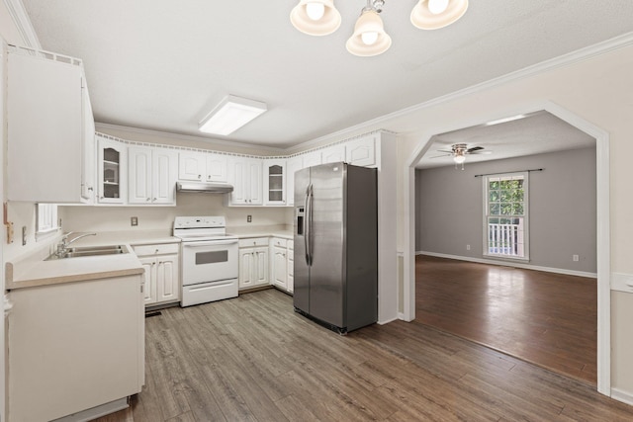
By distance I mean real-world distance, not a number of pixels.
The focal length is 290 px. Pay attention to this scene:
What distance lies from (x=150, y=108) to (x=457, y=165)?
7126 mm

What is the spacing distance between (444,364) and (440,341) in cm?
46

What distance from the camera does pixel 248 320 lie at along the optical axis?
3488mm

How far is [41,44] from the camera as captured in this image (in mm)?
2141

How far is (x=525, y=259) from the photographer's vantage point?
659 centimetres

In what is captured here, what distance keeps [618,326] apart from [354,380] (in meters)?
1.94

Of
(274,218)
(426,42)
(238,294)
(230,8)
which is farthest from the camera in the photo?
(274,218)

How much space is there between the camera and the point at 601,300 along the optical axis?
84.6 inches

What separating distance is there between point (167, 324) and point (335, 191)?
2.47 meters

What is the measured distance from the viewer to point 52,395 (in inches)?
67.8

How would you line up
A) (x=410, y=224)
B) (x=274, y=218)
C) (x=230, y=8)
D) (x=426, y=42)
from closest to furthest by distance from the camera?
(x=230, y=8) → (x=426, y=42) → (x=410, y=224) → (x=274, y=218)

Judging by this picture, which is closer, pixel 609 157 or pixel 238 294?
pixel 609 157

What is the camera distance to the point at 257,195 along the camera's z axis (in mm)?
5023

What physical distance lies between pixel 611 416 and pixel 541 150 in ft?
18.1

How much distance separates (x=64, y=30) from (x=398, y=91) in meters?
2.74

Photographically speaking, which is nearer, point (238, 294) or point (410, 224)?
point (410, 224)

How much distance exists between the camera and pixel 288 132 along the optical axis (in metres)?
4.53

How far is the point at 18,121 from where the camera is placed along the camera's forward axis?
155 cm

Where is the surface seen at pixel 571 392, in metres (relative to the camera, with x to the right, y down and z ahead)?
(1.86, 1.33, 2.13)

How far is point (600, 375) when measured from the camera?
213 centimetres

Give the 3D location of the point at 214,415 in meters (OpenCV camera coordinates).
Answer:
(-0.67, 1.34, 1.90)

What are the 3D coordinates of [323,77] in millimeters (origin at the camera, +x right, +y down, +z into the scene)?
(68, -1222, 2664)

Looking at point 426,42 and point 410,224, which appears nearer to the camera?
point 426,42
